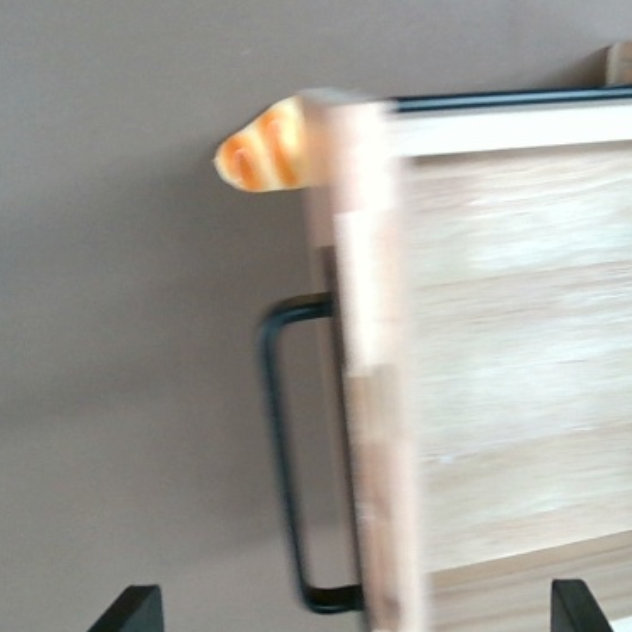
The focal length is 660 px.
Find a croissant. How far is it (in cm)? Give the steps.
Location: (259, 158)
Opposite edges: (258, 117), (260, 190)
Span in pixels = √((260 − 258)² + (190 − 117)²) = 73 px
True span ≈ 5.0 cm
Depth = focal length × true span / span in pixels = 660 × 5.0 / 73 = 45.2 cm
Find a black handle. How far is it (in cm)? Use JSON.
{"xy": [316, 306], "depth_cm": 27.2}
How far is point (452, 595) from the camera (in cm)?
39.7
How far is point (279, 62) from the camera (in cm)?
47.4
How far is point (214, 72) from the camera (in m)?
0.467
